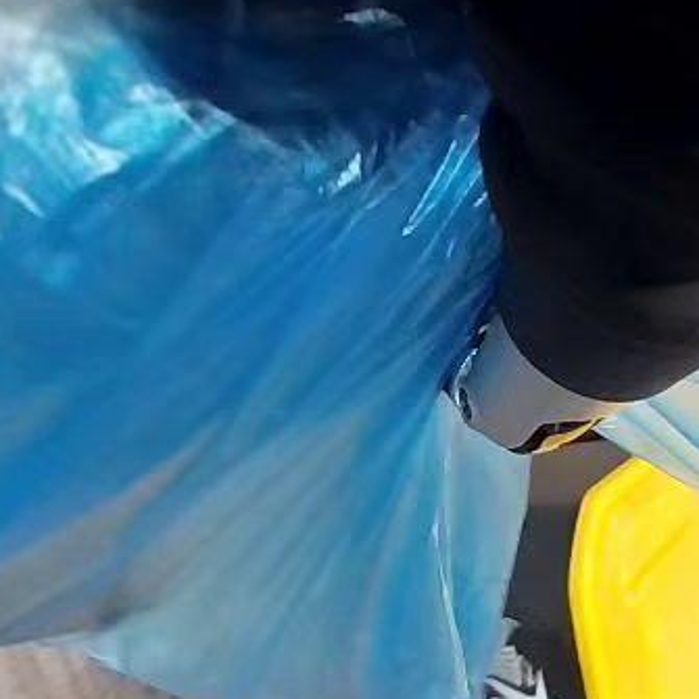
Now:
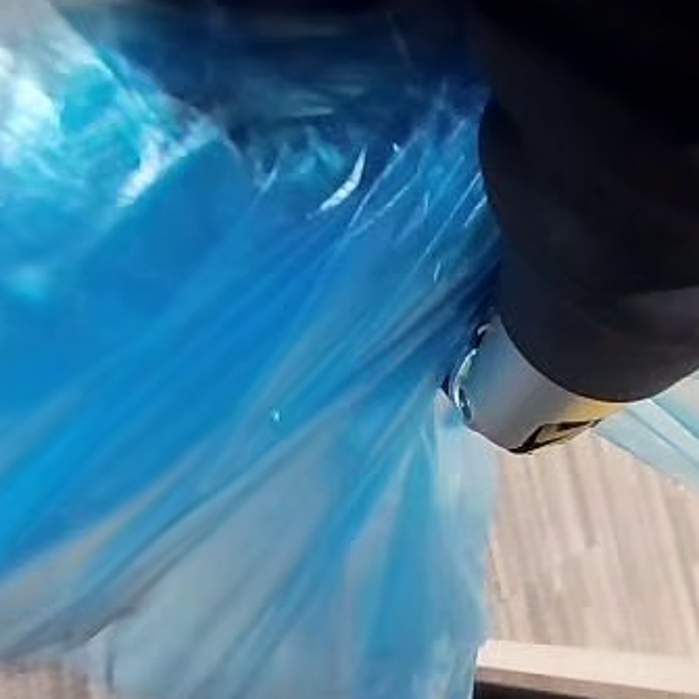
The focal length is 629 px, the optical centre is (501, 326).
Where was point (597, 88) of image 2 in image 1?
on the gripper
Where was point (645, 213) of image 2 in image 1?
on the gripper
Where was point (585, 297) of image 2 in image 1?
on the gripper
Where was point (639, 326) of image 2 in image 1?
on the gripper
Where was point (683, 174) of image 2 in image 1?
on the gripper
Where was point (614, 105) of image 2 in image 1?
on the gripper
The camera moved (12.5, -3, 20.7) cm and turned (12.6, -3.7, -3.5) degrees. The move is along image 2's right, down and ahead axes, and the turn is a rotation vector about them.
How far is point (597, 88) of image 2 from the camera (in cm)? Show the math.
In image 1: it moves with the camera, so can't triangulate
Depth by eye ≈ 6.8 cm
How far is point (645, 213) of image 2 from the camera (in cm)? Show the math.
In image 1: it moves with the camera, so can't triangulate
Depth by eye ≈ 7.7 cm
